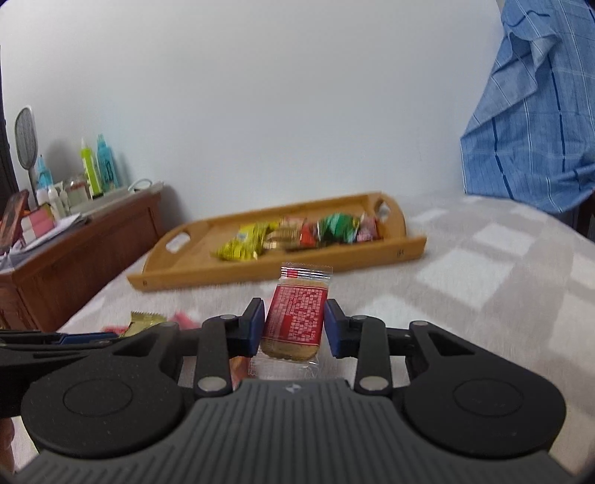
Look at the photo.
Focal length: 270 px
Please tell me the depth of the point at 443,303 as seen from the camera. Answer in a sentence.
Along the camera's viewing axis, the point at 443,303 is 21.3 centimeters out.
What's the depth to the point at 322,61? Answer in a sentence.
The camera sees the point at 322,61 at a depth of 56.7 centimeters.
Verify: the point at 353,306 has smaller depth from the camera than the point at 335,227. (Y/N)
Y.
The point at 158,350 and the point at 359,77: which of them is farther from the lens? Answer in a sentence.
For the point at 158,350 versus the point at 359,77, the deeper object is the point at 359,77.
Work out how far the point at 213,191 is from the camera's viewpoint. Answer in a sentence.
The point at 213,191 sits 73.5 centimeters from the camera.
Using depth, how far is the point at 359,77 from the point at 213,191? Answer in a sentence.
From the point at 359,77 to the point at 213,191 it is 48.2 centimeters.
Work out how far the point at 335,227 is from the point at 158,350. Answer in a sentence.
Measured in 3D, the distance from the point at 335,227 to the point at 158,350 is 28.1 centimeters.
